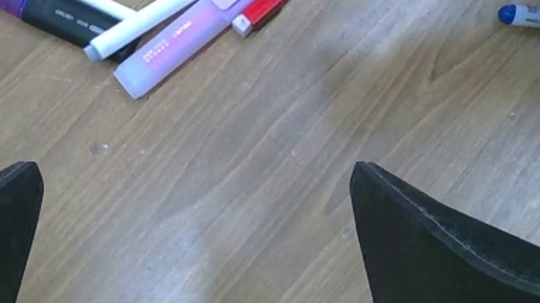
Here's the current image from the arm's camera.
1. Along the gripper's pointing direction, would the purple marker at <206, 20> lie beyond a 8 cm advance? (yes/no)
yes
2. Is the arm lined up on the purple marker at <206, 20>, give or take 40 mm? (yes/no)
no
